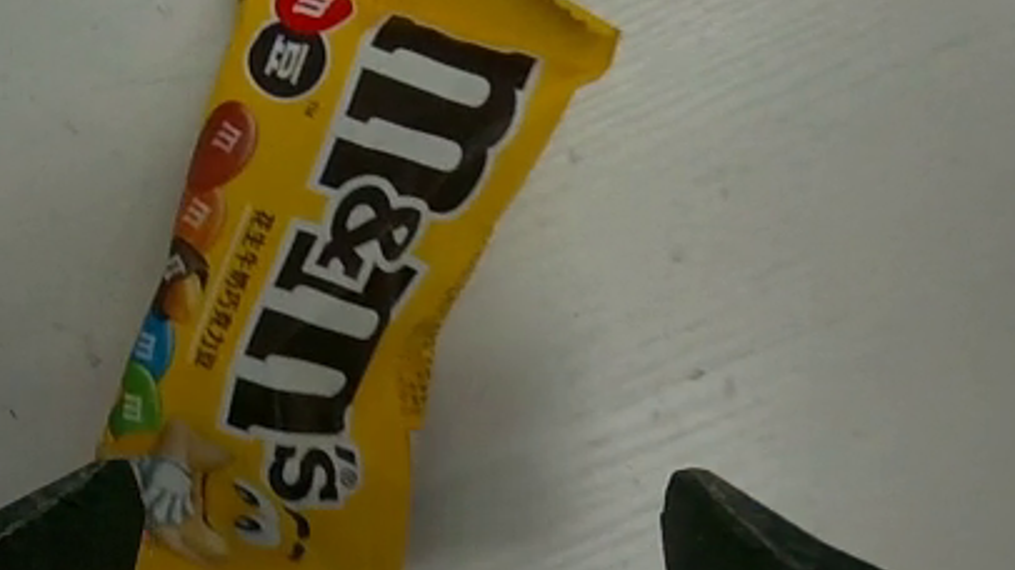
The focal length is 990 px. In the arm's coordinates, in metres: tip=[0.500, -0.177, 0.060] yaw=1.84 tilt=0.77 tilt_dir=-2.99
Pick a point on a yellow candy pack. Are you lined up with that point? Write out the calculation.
Yellow candy pack: at (396, 81)
Where the gripper would land, going straight down: (390, 473)
Offset right in the image ~ 0.001 m
Offset up in the image ~ 0.062 m
Image right, in the arm's axes = (cos(yaw), sin(yaw)) = (cos(1.84), sin(1.84)) = (-0.266, 0.964)
Image up, in the arm's axes = (-sin(yaw), cos(yaw)) = (-0.964, -0.266)
Move = offset right * image right + offset up * image up = 0.001 * (-0.266, 0.964) + 0.062 * (-0.964, -0.266) = (-0.060, -0.016) m
Target = tip + move = (0.500, -0.177) + (-0.060, -0.016) = (0.440, -0.193) m
Length of the move = sqrt((-0.060)**2 + (-0.016)**2) = 0.062 m
Lined up (within 0.02 m)? 0.062 >= 0.02, so no
